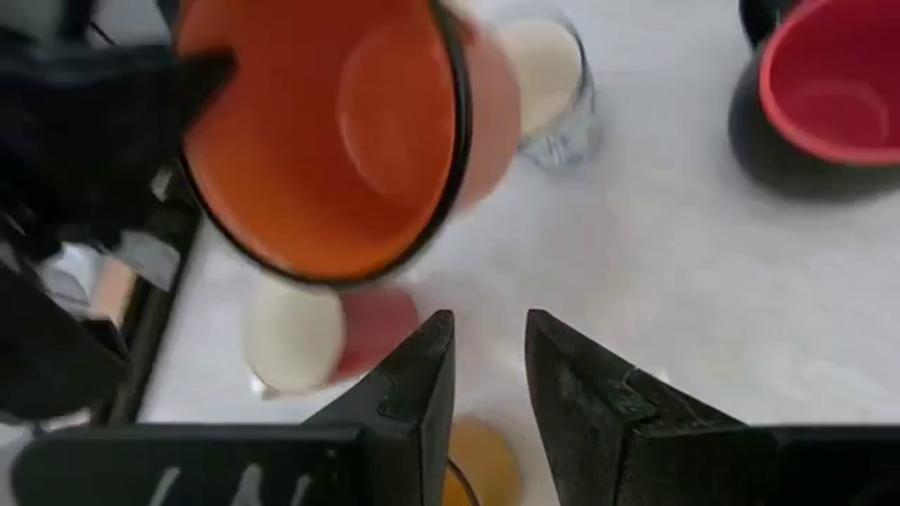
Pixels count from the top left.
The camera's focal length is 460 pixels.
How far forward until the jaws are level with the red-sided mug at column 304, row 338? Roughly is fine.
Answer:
178 millimeters
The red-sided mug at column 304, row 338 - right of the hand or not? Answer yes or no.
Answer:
no
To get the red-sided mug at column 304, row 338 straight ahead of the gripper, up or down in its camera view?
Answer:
down
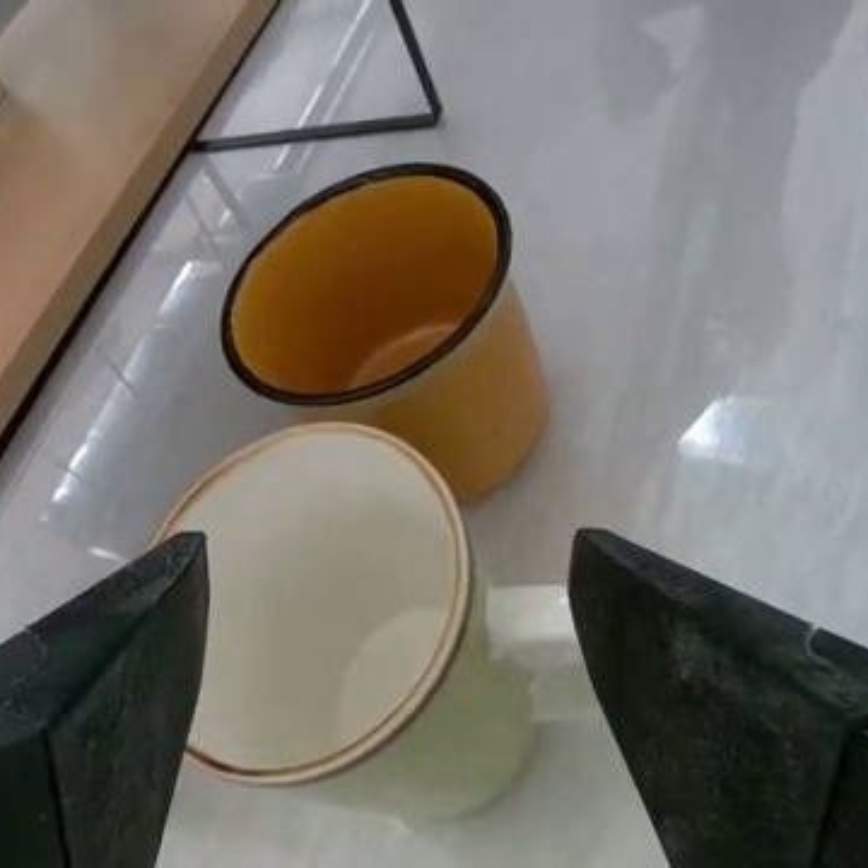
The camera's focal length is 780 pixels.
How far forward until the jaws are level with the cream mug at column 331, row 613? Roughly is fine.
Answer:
71 millimeters
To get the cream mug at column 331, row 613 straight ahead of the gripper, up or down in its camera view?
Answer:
down
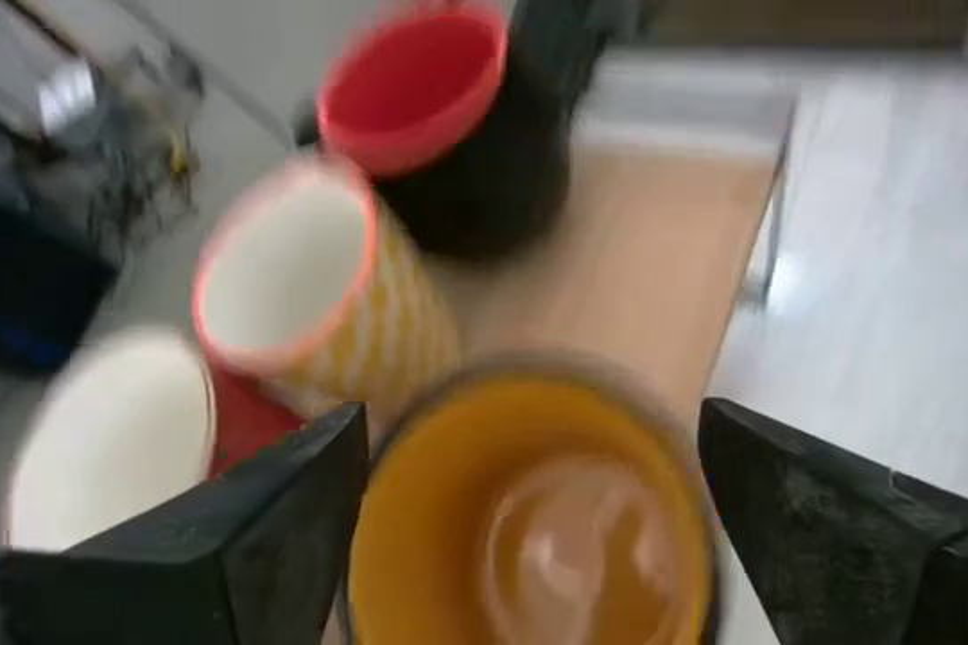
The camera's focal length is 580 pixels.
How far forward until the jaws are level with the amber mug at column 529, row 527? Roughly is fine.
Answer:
103 millimeters
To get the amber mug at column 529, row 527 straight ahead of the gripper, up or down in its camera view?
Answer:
down
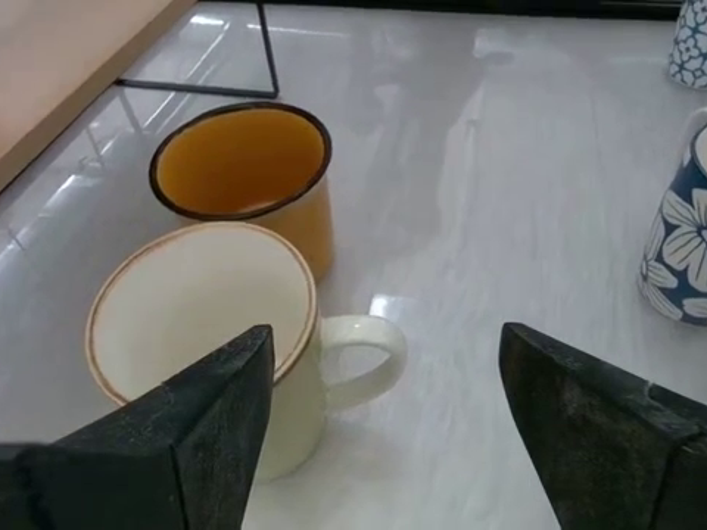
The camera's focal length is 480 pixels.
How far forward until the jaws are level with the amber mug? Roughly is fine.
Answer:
258 millimeters
